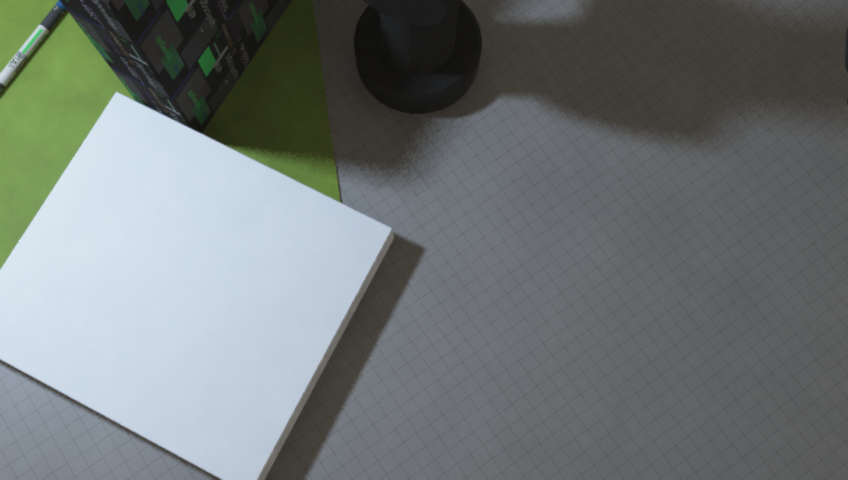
### is the spot at (150,347) further away than 60 inches from cam
Reply YES or NO.
NO

### Next, the distance between the spot at (203,281) and the spot at (245,291). Use inches.
1.3

### Checking: how far is the spot at (203,281) from my camera right now in inches?
26.2

### The spot at (235,56) is how far from the camera in inches?
28.1

